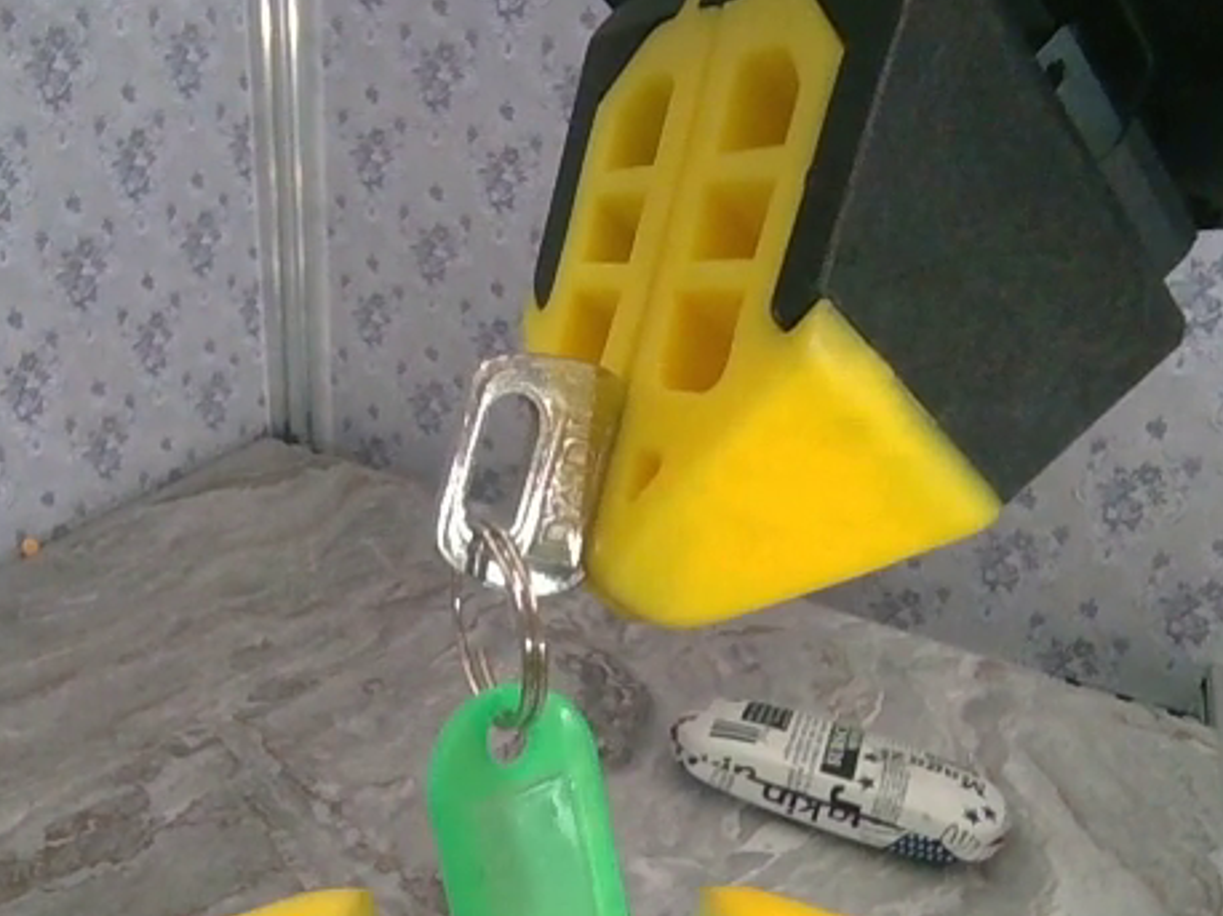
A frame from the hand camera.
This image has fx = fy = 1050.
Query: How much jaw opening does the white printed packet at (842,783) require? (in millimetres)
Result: 58 millimetres
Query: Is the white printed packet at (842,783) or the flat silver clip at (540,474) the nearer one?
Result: The flat silver clip
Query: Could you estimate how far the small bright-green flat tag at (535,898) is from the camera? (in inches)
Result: 4.4 inches
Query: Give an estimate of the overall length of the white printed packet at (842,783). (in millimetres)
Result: 158 millimetres
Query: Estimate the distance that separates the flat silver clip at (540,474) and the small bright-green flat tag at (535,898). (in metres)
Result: 0.045 metres
